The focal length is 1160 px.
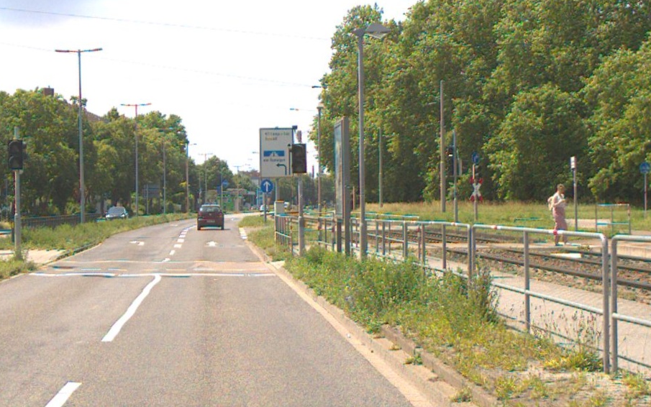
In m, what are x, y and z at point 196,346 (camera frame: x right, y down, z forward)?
(-1.36, 1.43, 12.19)

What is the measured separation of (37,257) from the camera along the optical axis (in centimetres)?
3122

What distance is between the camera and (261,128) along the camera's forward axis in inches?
2003

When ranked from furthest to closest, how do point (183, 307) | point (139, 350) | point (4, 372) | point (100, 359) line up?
point (183, 307) → point (139, 350) → point (100, 359) → point (4, 372)

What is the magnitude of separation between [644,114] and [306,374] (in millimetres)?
70461

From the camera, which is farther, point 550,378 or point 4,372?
point 4,372

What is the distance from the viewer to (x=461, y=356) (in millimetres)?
9573

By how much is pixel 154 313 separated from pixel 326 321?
253 cm

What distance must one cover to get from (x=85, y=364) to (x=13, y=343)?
211cm

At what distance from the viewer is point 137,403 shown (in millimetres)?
8708

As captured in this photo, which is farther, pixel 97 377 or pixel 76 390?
pixel 97 377

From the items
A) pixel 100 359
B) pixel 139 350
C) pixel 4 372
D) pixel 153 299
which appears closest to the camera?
pixel 4 372

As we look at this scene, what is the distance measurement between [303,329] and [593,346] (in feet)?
18.0

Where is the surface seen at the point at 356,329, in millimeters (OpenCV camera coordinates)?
(365, 1440, 13945)

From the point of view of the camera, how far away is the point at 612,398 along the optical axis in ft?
24.5

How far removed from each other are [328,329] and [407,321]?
73.3 inches

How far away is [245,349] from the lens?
1211 centimetres

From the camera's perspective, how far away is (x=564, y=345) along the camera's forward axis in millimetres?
9528

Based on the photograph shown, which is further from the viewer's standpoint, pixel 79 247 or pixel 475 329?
pixel 79 247

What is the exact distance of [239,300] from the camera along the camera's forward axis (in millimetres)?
18336

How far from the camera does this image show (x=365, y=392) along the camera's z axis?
9339mm

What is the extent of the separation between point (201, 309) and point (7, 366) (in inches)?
225

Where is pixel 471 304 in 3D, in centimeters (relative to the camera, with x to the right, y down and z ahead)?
(142, 95, 1154)
